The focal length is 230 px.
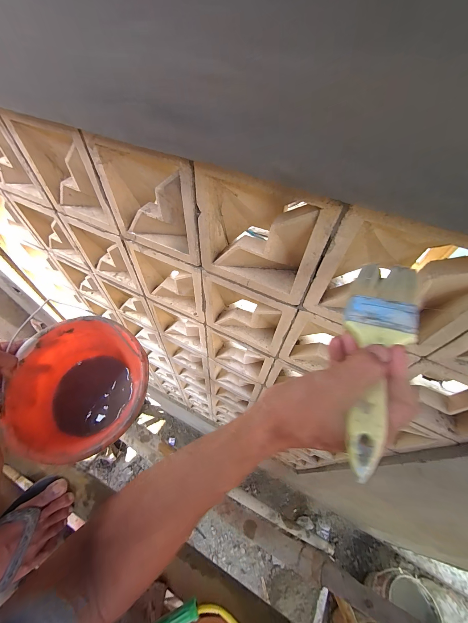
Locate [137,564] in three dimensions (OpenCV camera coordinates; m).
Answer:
(-0.095, 0.249, 0.228)

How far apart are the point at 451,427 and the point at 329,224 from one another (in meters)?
0.500

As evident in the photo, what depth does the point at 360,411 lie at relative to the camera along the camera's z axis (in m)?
0.182

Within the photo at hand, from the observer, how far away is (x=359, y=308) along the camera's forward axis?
0.754 ft

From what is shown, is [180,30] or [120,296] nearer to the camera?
[180,30]

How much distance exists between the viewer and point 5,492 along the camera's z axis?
1.466ft

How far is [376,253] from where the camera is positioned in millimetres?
323

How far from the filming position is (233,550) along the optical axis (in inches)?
64.97

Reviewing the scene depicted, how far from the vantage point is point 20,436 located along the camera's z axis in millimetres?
370

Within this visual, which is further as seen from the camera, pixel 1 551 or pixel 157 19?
pixel 1 551

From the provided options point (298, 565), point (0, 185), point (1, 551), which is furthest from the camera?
point (298, 565)

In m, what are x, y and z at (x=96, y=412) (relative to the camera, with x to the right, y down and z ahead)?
(-0.298, 0.220, 0.505)

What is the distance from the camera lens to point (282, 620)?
40.5 cm

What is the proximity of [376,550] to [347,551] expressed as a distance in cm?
20.0

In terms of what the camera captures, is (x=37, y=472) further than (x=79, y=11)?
Yes

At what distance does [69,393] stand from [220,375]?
1.627 feet

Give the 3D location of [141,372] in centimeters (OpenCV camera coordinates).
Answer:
(-18.6, 12.3, 46.7)

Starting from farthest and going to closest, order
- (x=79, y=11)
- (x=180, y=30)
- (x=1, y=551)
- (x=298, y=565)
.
(x=298, y=565) → (x=1, y=551) → (x=79, y=11) → (x=180, y=30)

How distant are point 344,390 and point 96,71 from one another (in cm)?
40.3

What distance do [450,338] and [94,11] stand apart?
0.540 meters

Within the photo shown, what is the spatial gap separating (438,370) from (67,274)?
41.26 inches

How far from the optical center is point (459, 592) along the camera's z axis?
54.26 inches

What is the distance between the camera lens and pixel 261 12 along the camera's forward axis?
17.7cm
